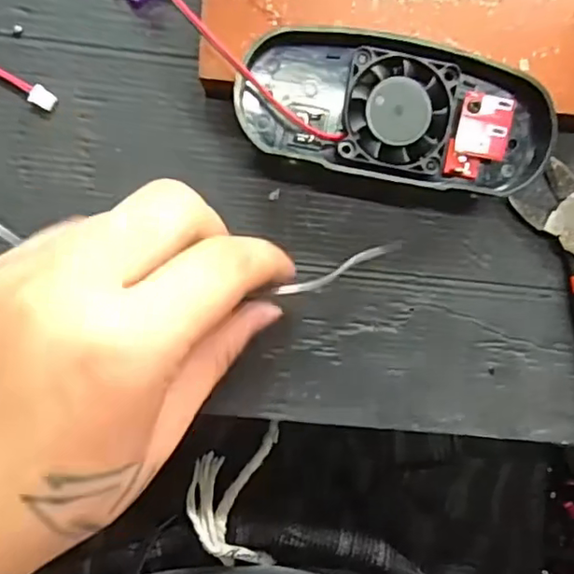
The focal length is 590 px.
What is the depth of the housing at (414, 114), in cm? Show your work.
Opposite edges: (236, 77), (555, 142)
Physical size ≈ 12.2 cm
Size in pixels = √((555 - 236)² + (142 - 77)²) = 326 px
Depth = focal length × physical size / size in pixels = 590 × 12.2 / 326 = 22.1 cm
